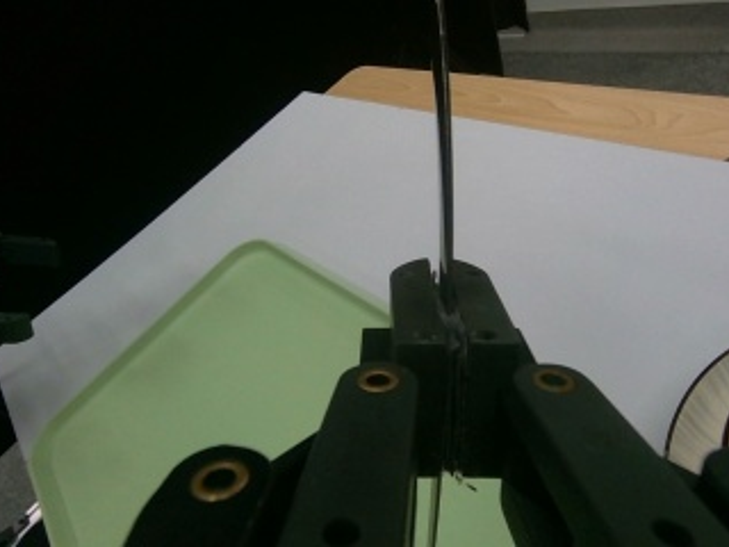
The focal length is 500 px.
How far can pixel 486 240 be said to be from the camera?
0.380m

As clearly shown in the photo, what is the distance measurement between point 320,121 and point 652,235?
42.1 centimetres

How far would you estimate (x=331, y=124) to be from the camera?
0.601m

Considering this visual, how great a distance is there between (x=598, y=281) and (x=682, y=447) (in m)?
0.128

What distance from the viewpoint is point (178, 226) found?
59.2cm

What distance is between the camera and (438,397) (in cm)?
7.9

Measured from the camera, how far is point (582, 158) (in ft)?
1.289

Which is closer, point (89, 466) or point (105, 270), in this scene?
point (89, 466)

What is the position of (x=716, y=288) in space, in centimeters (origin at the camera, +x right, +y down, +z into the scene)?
(20.8, 0.9, 27.9)

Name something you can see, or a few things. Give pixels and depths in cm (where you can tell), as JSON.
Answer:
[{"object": "thin handle", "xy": [445, 147]}, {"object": "tray", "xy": [219, 377], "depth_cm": 40.5}]

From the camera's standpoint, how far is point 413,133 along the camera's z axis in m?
0.519

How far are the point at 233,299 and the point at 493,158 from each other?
26.9 centimetres

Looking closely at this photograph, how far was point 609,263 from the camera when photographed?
321mm

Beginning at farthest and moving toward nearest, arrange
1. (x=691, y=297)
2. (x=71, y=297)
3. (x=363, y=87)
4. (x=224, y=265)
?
(x=363, y=87) → (x=71, y=297) → (x=224, y=265) → (x=691, y=297)

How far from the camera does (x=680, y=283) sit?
0.290 m

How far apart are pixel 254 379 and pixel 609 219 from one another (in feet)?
0.949

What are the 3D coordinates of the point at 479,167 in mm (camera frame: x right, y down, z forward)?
(104, -95, 439)
